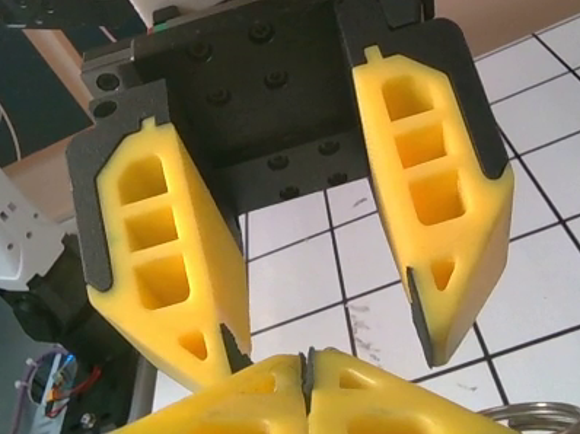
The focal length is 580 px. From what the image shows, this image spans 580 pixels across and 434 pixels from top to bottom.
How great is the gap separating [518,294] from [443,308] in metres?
0.382

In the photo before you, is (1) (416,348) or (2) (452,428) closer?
(2) (452,428)

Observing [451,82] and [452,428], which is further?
[451,82]

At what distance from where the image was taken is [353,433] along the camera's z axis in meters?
0.069

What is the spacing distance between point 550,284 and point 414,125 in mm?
380

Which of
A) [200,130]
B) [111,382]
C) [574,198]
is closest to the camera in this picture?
[200,130]

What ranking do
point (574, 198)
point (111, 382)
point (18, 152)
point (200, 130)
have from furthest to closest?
point (18, 152)
point (111, 382)
point (574, 198)
point (200, 130)

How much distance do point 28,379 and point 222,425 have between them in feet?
2.106

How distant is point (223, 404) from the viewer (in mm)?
75

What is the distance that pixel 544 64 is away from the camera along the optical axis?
0.644 meters

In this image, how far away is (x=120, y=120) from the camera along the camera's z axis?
13.6 cm

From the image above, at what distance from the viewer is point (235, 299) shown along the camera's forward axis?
0.452 feet

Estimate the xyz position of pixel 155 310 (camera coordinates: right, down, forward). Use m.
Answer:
(-0.027, 0.019, 0.119)

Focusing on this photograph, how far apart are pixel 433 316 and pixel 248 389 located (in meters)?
0.044

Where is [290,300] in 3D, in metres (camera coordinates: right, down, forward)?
(0.001, 0.080, 0.562)

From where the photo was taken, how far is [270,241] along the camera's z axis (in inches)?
25.10

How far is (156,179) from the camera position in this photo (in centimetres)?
13.5

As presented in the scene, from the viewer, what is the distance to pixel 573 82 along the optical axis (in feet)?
1.974

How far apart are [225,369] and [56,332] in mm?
483

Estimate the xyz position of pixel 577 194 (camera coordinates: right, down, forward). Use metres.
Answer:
(0.252, -0.020, 0.499)

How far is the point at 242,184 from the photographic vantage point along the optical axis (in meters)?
0.177

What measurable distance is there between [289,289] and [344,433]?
508mm
